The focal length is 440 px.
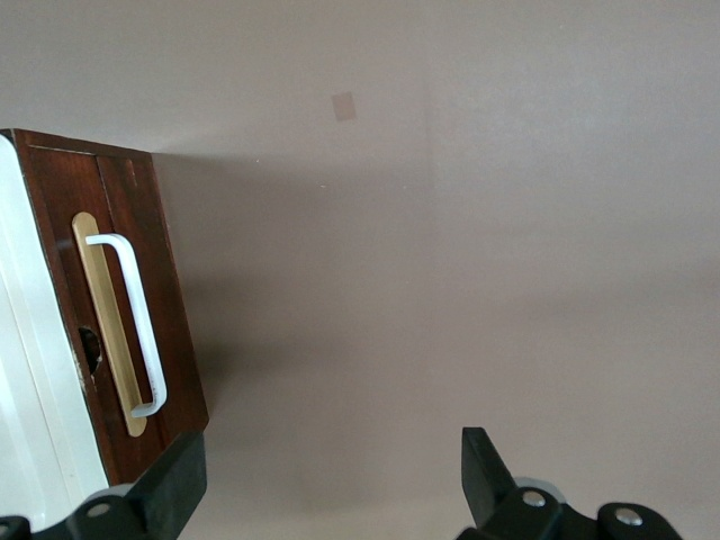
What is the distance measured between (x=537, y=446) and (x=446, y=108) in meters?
0.454

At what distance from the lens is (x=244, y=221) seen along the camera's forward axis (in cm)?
51.9

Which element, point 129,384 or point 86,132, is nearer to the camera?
point 129,384

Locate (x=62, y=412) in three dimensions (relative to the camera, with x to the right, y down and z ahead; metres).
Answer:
(-0.222, 0.100, 0.319)

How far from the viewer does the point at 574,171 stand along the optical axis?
0.509 metres

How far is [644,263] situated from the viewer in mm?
535

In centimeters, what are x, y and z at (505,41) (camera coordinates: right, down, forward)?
(15.7, -25.9, 47.7)

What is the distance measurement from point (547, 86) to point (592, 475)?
514mm

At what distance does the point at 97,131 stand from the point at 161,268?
0.570ft

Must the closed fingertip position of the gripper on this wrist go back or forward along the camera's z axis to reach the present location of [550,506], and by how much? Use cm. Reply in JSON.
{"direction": "back", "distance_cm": 6.5}

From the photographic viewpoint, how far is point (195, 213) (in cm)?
51.8

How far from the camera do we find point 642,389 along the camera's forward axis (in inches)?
22.53

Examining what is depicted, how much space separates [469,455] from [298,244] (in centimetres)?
41.6

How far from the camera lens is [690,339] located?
0.558 metres

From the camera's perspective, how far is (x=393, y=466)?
593 mm

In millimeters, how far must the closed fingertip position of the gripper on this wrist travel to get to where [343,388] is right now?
415

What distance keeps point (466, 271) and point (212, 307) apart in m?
0.318

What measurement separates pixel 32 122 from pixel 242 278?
0.292 meters

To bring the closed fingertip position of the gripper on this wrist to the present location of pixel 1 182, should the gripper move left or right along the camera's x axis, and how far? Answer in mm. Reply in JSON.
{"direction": "left", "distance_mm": 233}

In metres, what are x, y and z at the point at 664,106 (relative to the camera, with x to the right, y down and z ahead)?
(0.343, -0.193, 0.494)

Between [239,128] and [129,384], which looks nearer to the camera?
[129,384]

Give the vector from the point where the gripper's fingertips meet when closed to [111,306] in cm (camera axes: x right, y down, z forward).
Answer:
(-21.2, -2.5, 22.4)

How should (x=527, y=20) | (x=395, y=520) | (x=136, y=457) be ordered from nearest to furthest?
(x=136, y=457) < (x=527, y=20) < (x=395, y=520)

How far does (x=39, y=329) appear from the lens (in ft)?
1.009

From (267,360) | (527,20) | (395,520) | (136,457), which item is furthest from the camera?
(395,520)

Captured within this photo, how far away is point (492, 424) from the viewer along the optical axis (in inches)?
22.88
